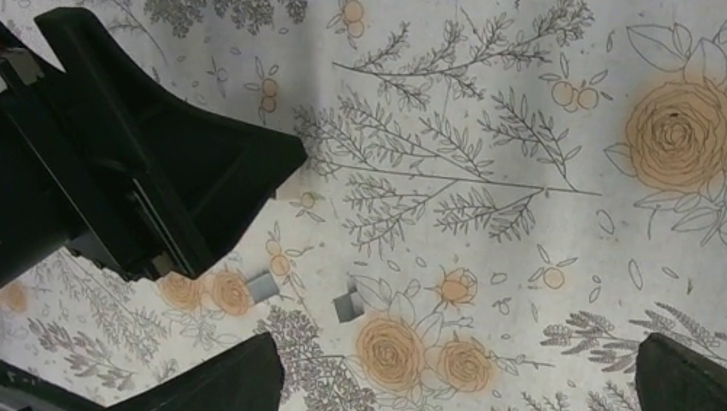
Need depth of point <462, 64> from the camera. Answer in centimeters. Point <462, 64> sits about 27.2 cm away.
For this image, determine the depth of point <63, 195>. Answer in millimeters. 235 mm from the camera.
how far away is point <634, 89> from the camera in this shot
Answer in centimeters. Approximately 23.3 cm.
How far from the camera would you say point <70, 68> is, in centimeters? It's about 21.8 cm away.
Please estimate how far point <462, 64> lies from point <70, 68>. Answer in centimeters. Estimated: 14.5 cm.
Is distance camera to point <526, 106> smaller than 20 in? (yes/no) Yes
